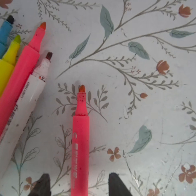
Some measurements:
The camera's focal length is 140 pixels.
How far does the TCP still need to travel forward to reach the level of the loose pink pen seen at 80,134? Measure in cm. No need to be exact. 3
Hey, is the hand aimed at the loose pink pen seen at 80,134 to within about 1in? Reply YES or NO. YES
